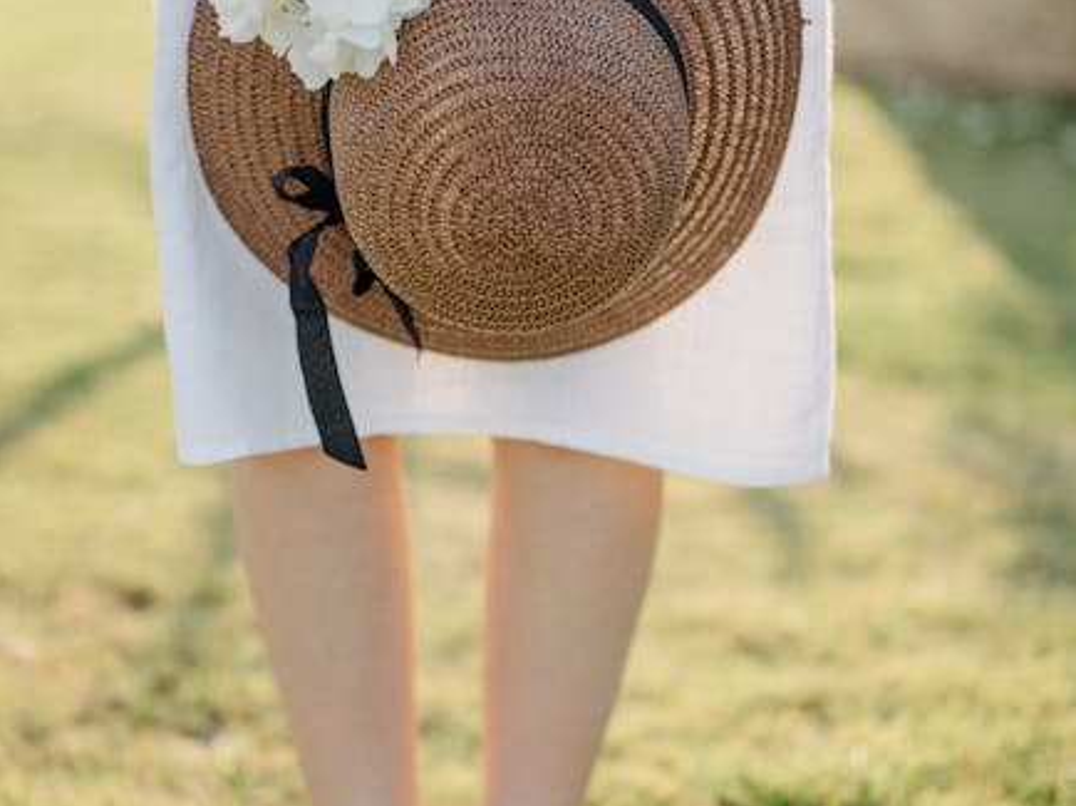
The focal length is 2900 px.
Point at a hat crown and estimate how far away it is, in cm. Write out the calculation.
Location: (514, 152)
Endpoints: (395, 291), (638, 11)
Size in the image = √((638 − 395)² + (291 − 11)²) = 371 px
Actual size ≈ 20.3 cm
Distance = focal length × actual size ÷ size in the image = 2900 × 20.3 ÷ 371 = 158.7 cm
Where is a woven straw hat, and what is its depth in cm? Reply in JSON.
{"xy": [521, 105], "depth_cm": 157.0}
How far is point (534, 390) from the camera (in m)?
1.794
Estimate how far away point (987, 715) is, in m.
2.236
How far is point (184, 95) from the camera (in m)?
1.723
